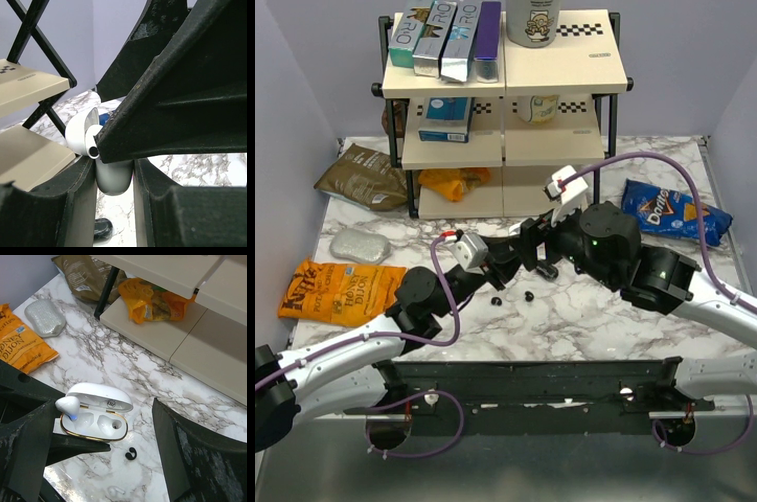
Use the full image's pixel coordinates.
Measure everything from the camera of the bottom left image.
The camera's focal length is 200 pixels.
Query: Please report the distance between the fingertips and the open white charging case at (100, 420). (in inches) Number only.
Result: 0.7
